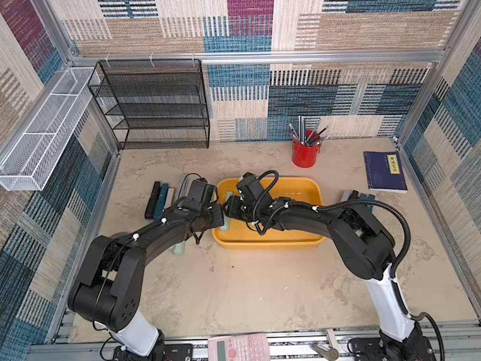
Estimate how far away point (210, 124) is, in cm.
118.1
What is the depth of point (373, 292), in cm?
61.3
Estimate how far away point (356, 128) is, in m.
1.234
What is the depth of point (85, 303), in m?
0.462
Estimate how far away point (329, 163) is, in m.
1.172
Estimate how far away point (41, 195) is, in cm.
82.2
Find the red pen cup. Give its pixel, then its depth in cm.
(303, 156), 111.5 cm
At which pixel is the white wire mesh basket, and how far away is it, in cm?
(26, 167), 71.1 cm
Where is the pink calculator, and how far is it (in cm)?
(232, 352), 75.1 cm
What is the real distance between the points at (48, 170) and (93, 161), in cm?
40.9
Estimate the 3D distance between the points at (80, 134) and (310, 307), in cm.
92.2
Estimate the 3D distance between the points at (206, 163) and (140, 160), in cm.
26.3
